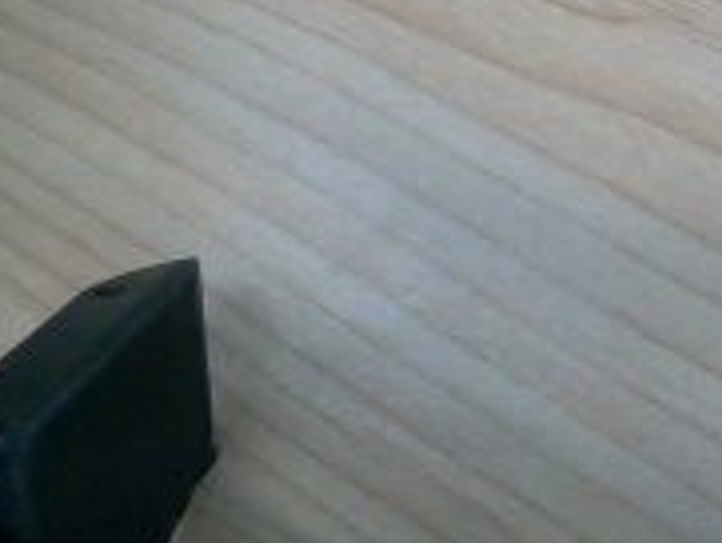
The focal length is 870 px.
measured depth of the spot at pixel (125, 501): 7.6 cm
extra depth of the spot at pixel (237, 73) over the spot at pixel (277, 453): 2.7 cm
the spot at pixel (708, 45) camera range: 12.3 cm
